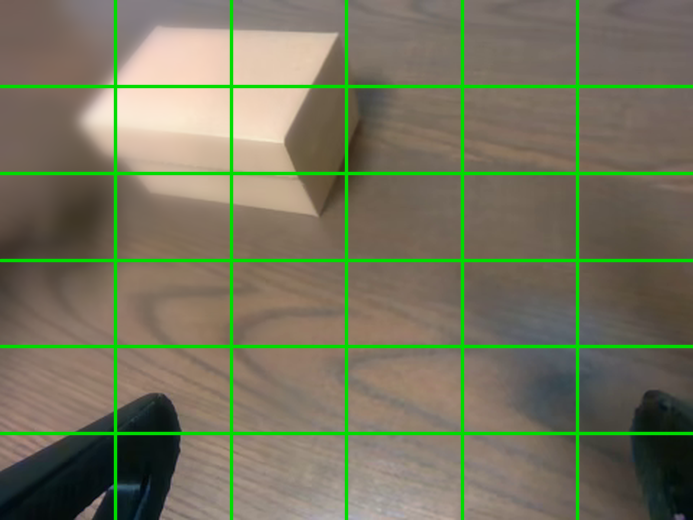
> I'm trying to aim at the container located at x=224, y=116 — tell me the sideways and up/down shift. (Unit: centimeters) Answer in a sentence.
In its own frame, the gripper should go toward the container located at x=224, y=116 by 14.1 cm to the left and 2.0 cm up.
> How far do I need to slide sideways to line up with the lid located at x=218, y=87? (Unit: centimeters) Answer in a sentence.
To line the gripper up with the lid located at x=218, y=87, it needs to move 15.4 cm to the left.
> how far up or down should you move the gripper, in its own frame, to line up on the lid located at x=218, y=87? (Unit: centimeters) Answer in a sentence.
The tool-frame vertical offset from the gripper line to the lid located at x=218, y=87 comes out to 3.9 cm up.
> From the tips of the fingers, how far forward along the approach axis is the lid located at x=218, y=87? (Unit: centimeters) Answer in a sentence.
The approach depth from the fingertips to the lid located at x=218, y=87 is about 34.0 cm.
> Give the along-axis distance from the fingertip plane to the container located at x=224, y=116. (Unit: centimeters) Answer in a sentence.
In the gripper's forward direction, the gap from the tips to the container located at x=224, y=116 measures 30.9 cm.
